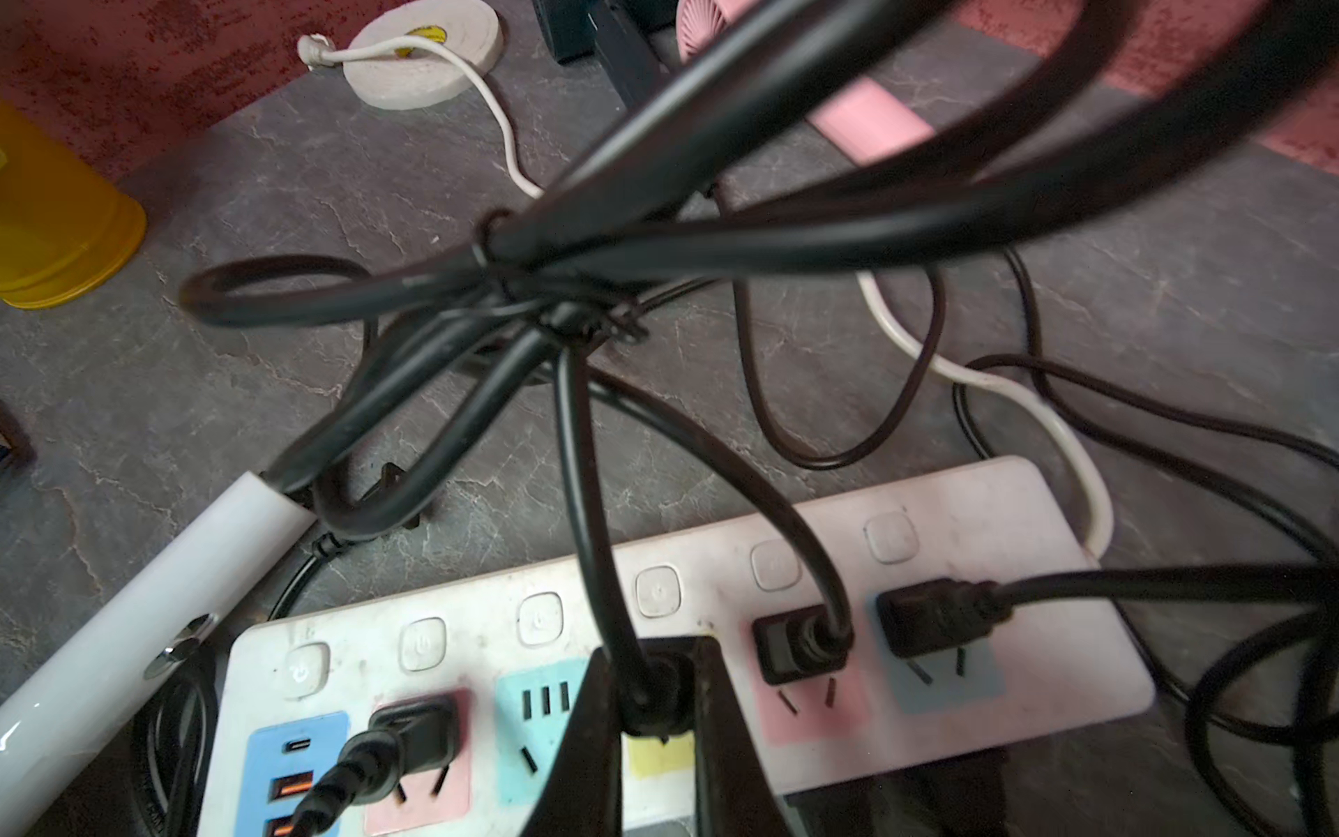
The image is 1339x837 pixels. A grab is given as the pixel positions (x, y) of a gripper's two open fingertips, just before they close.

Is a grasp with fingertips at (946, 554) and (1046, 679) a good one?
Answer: Yes

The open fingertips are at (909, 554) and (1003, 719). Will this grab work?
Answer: No

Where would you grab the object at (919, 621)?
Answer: [[950, 532], [1054, 690]]

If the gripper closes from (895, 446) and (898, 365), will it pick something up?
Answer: No

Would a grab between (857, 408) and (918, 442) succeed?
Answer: Yes

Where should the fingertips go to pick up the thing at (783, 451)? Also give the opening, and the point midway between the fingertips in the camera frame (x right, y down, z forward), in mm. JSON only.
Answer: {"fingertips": [[868, 370], [927, 440]], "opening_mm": 38, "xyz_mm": [106, -2, 211]}

